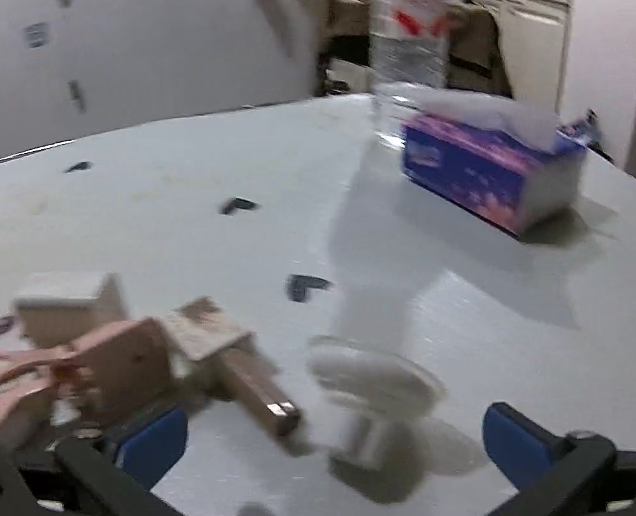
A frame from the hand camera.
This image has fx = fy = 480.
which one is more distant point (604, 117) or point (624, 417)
point (604, 117)
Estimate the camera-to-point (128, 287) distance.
27.9 centimeters
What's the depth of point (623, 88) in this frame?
132.9 centimeters
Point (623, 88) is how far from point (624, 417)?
160.3 centimeters
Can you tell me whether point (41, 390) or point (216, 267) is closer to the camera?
point (41, 390)
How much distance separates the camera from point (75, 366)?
18.5 centimeters
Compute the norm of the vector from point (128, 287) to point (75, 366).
9.9 centimeters
